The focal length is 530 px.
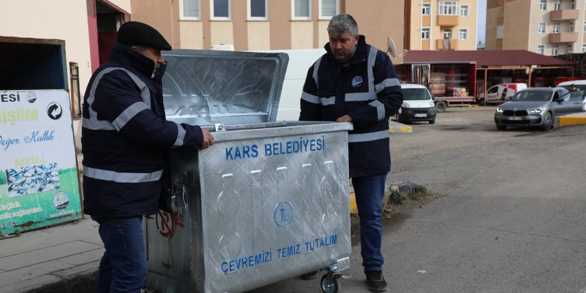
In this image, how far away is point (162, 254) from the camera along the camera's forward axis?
3416mm

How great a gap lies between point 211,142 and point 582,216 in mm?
5035

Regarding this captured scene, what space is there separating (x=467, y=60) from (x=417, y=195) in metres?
31.3

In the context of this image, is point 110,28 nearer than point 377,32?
Yes

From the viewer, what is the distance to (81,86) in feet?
39.3

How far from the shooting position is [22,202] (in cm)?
536

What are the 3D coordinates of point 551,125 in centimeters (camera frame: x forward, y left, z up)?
(1773, -863, 70)

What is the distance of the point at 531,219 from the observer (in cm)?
610

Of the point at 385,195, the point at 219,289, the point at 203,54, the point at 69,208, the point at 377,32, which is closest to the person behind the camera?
the point at 219,289

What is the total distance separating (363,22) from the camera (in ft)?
70.2

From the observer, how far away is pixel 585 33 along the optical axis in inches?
2514

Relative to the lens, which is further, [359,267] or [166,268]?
[359,267]

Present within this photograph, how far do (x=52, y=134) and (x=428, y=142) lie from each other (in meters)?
11.0

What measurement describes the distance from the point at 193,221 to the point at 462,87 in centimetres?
3413

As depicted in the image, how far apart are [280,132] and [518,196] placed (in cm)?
503

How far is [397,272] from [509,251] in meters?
1.23

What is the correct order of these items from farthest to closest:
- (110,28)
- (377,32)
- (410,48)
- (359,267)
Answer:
1. (410,48)
2. (377,32)
3. (110,28)
4. (359,267)

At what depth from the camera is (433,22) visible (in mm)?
58375

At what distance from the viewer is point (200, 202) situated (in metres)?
3.07

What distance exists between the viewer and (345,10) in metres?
21.0

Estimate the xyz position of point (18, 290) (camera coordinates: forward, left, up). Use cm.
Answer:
(381, 197, -103)

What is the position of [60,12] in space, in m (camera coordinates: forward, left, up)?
(10.80, 4.73, 2.73)

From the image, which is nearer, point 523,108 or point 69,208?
point 69,208
